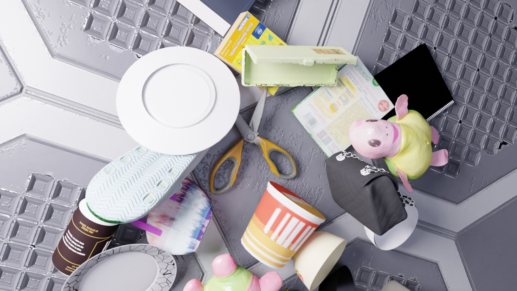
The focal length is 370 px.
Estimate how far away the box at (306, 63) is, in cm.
65.4
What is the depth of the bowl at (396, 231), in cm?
76.4
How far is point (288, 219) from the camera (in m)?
0.630
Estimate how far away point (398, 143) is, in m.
0.685
